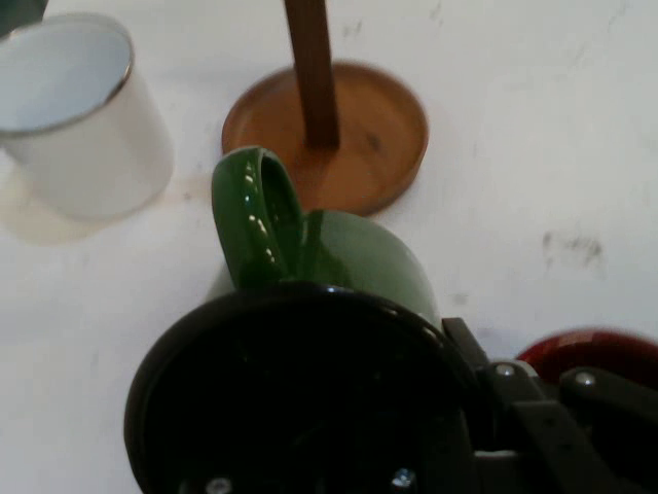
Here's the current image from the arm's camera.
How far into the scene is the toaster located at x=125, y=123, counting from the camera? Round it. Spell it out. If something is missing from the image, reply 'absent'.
absent
Please report the distance between the lens and the white mug located at x=77, y=114. Round it. Spell it out. If something is missing from the image, reply 'absent'.
Thirty-five centimetres
Could you estimate how far the red mug located at x=596, y=355 is from the camera? Round it. Spell it out. If something is missing from the image, reply 'absent'.
Twenty-five centimetres
Distance from the spot at pixel x=450, y=262 to the spot at pixel x=47, y=331? Round it. Spell it out.
Twenty-six centimetres
